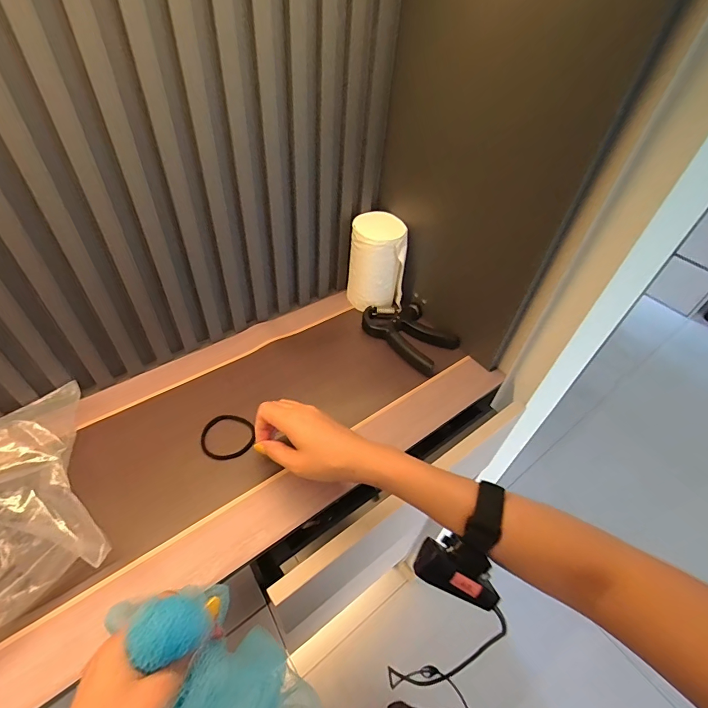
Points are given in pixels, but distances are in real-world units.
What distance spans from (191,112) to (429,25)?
283mm

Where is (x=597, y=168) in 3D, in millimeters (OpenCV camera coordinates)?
(227, -173, 369)

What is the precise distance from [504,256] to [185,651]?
1.658 feet

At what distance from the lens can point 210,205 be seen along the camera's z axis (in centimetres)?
44.3

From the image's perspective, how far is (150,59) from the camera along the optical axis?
0.331 m

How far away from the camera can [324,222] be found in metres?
0.559

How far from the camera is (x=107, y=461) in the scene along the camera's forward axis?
0.452 m

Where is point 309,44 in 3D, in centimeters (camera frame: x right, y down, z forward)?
(-4.4, -31.3, 39.7)

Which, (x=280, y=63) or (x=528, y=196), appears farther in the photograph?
(x=528, y=196)

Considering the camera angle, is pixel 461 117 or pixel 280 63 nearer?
pixel 280 63

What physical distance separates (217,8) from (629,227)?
42.4cm

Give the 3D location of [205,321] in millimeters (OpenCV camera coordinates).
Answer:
(-203, -44, 540)

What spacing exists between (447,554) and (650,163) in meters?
0.388

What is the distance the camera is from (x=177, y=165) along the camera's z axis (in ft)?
1.295

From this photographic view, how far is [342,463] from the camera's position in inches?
14.20

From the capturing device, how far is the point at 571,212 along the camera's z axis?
39.7 centimetres

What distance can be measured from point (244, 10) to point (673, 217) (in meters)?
1.016

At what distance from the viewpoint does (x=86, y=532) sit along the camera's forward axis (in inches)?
13.05

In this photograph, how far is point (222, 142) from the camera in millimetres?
407

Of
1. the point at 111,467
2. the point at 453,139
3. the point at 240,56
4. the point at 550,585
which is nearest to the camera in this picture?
the point at 550,585

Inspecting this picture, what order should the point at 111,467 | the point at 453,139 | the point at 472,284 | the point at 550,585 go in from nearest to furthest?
the point at 550,585, the point at 111,467, the point at 453,139, the point at 472,284

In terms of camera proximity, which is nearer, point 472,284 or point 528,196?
point 528,196

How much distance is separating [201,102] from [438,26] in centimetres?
27.5
